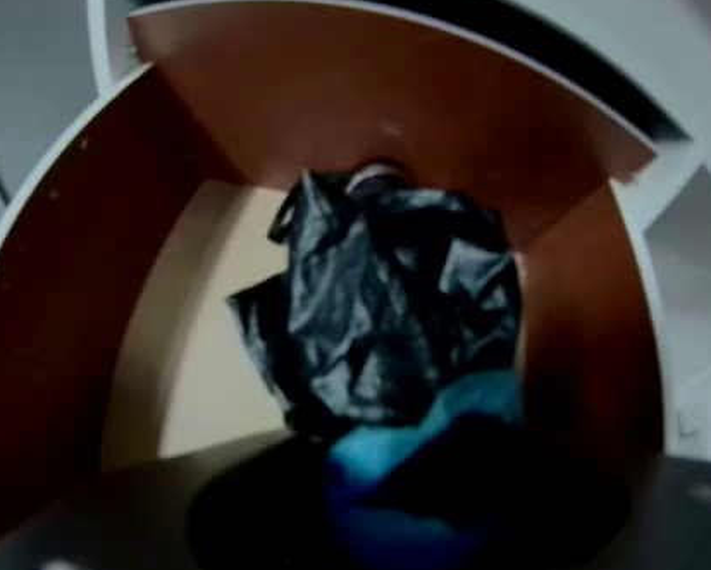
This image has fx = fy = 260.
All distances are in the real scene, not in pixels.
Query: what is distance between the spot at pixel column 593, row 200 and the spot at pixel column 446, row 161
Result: 9.3 cm
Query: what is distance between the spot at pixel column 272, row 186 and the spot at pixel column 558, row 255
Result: 20.7 cm
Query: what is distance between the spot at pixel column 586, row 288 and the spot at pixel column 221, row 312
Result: 21.6 cm
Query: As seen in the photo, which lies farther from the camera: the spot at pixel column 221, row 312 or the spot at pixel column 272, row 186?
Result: the spot at pixel column 272, row 186
